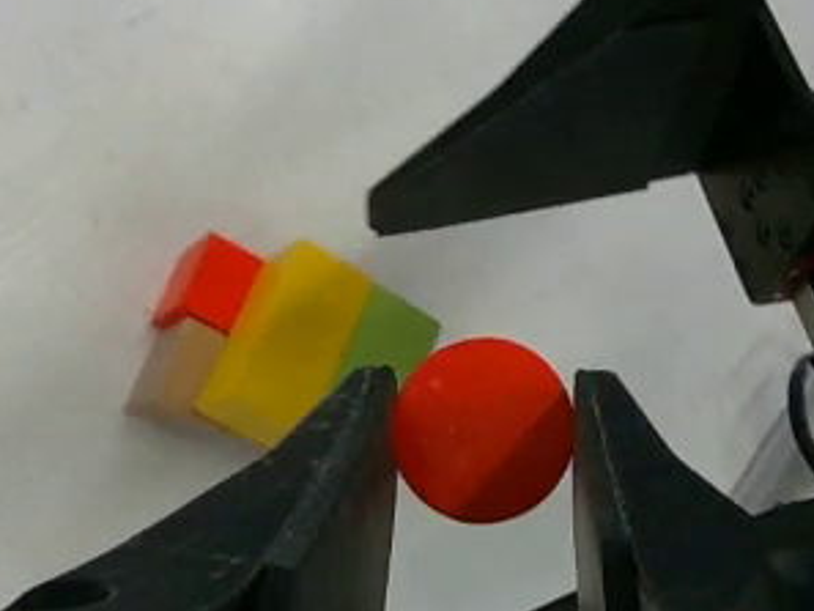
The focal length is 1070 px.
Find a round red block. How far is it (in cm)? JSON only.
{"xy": [481, 415], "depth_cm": 14.3}
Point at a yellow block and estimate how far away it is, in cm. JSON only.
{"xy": [275, 371], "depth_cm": 28.0}
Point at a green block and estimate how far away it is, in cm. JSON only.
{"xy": [396, 332], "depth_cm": 30.7}
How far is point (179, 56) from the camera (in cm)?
33.9
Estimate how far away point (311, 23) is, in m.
0.372
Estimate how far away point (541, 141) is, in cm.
23.9
